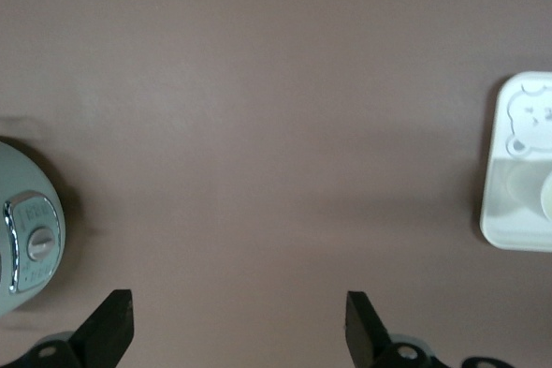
Query: In the direction the fingers point, how far is the point at (2, 226) ahead of the jaws? [cm]
Result: Close to 23.1 centimeters.
Query: Is the point at (2, 226) on the left or right of the gripper as seen in the photo?
Result: Easy: left.
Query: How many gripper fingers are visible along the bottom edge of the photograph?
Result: Two
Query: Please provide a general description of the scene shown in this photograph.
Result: The photograph shows a mostly bare, brownish-grey surface with objects cut off at its edges. A rounded, pale green object with a dial is at the left, and a white tray-like item bearing an animal-face design is at the right. Two black gripper fingers are visible along the bottom edge.
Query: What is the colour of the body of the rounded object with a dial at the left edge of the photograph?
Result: Pale green
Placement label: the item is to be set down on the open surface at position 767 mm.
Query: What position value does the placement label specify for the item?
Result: 767 mm
